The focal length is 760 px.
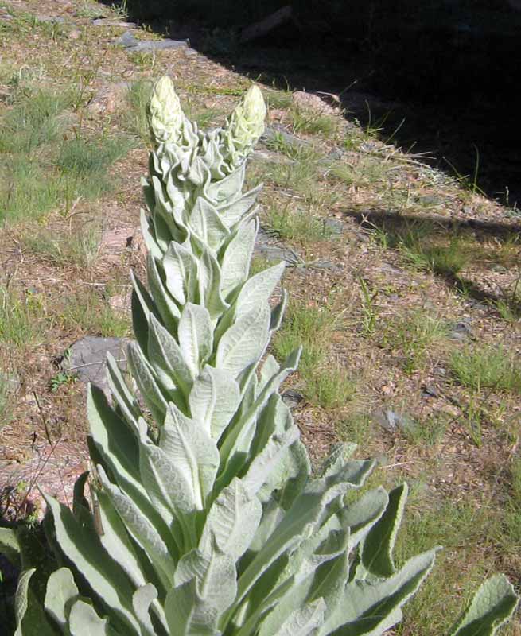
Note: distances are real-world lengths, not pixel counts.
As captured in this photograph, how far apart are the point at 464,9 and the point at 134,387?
7917 millimetres

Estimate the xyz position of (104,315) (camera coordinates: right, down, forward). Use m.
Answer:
(-0.75, -0.01, 3.65)

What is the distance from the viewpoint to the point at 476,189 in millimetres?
5812

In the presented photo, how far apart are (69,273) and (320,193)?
200cm

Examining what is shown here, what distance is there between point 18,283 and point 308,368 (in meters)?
1.57

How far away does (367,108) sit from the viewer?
7312mm

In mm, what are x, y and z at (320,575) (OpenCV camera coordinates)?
(109, 464, 1365)

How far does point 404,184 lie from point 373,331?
2175mm

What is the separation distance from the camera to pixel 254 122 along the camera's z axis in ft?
4.27

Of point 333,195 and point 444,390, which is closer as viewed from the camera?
point 444,390

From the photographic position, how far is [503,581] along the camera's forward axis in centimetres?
156

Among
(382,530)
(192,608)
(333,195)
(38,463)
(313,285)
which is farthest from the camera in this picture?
(333,195)

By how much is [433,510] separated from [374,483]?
0.24 meters

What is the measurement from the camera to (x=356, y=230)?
4.98 meters

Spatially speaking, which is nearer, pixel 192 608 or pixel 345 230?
pixel 192 608

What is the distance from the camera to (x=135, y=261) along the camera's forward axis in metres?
4.20

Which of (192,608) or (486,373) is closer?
(192,608)

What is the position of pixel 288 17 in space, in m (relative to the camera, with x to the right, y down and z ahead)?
(0.36, -3.83, 9.66)

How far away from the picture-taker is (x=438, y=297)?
4.34 meters

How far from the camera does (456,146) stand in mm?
6641

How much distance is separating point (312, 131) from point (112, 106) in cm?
168

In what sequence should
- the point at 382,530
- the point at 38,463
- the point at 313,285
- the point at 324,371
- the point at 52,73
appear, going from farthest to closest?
1. the point at 52,73
2. the point at 313,285
3. the point at 324,371
4. the point at 38,463
5. the point at 382,530

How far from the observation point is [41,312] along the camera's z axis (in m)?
3.71
